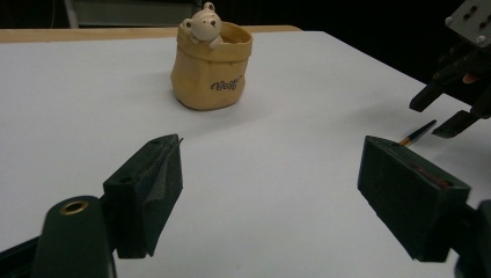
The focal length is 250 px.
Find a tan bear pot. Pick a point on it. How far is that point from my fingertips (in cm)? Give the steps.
Where the fingertips would meet: pixel (267, 155), depth ≈ 11.4 cm
Tan bear pot: pixel (209, 71), depth ≈ 25.1 cm
Forward = object depth − fingertip depth = 25.1 − 11.4 = 13.7 cm
Right of the fingertips ≈ -4.6 cm
Down from the fingertips ≈ -7.5 cm
Straight-line distance = √(forward² + right² + down²) = √(13.7² + (-4.6)² + (-7.5)²) = 16.3 cm
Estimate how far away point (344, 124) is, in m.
0.326
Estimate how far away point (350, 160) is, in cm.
27.2
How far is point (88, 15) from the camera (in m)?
1.407
